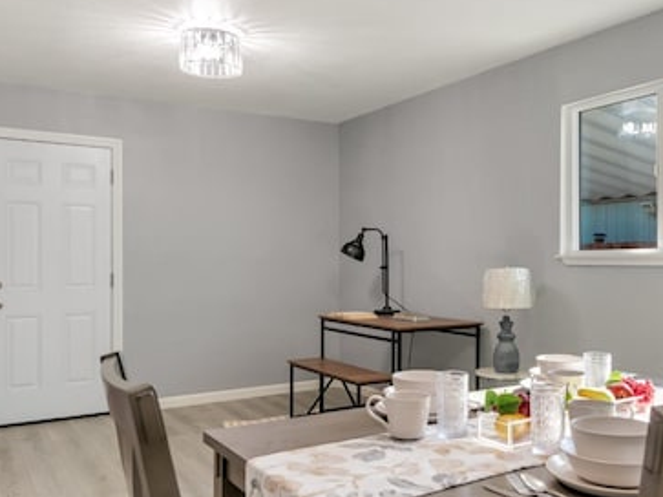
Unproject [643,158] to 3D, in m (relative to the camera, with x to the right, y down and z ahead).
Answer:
(1.62, -0.47, 3.33)

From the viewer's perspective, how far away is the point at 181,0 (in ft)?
10.5

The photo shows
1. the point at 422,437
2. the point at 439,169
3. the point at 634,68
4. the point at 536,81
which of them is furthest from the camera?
the point at 439,169

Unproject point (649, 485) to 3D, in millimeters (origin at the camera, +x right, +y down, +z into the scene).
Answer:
(391, 291, 783)

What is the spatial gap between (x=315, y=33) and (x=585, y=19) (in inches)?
55.1

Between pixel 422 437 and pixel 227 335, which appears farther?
pixel 227 335

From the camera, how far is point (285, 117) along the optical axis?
5.79 metres

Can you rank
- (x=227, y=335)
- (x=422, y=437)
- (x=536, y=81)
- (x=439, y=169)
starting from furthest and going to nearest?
(x=227, y=335)
(x=439, y=169)
(x=536, y=81)
(x=422, y=437)

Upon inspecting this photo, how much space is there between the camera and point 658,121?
3207 millimetres

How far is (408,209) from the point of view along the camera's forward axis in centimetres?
505

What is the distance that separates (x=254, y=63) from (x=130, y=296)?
208cm

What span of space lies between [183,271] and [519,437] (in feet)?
14.0

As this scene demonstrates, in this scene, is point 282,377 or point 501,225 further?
point 282,377

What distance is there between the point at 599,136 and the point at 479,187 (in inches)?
36.0

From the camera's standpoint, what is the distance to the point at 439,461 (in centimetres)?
132

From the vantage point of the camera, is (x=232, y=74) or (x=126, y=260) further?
(x=126, y=260)

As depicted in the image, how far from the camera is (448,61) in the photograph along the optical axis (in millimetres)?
4053

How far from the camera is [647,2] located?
9.90 ft

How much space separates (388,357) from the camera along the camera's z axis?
521 centimetres

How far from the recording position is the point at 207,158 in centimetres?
550

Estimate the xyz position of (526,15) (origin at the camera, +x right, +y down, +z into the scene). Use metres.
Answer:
(0.97, -1.15, 3.24)

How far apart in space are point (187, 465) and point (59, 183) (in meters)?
2.31

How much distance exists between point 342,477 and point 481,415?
0.43 meters
